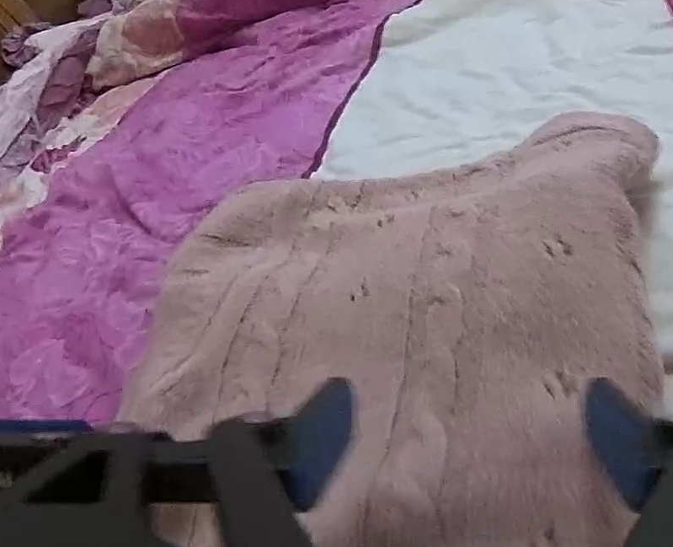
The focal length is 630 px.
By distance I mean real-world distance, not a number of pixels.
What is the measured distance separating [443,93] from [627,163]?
0.845ft

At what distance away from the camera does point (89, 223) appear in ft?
1.82

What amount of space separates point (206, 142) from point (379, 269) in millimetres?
398

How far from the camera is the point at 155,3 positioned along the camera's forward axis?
0.90 metres

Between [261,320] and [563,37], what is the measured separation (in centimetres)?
35.4

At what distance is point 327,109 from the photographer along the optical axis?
0.54 metres

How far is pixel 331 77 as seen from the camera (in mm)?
599

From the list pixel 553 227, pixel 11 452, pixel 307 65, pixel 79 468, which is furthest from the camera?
pixel 307 65

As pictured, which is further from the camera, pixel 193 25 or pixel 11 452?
pixel 193 25

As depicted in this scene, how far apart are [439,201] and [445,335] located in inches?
3.58

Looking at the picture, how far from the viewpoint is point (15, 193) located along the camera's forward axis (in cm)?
75.0

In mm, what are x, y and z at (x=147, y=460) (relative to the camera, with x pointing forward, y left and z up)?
(87, 29, -27)

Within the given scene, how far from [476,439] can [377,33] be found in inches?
20.88

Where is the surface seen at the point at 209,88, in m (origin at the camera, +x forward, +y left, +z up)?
(0.738, 0.162, 0.223)

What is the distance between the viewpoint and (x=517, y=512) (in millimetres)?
156

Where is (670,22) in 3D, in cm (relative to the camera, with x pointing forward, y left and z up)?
(41.5, -25.6, 20.0)

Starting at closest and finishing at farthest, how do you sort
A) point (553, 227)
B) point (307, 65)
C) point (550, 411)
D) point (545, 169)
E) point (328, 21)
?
point (550, 411), point (553, 227), point (545, 169), point (307, 65), point (328, 21)

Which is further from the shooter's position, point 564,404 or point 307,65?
point 307,65

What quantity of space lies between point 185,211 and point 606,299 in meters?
0.38

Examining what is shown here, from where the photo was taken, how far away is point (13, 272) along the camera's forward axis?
1.845 ft

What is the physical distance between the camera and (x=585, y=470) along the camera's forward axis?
15.6 centimetres

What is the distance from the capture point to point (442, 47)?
1.772ft

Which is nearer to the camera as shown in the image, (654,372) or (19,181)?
(654,372)
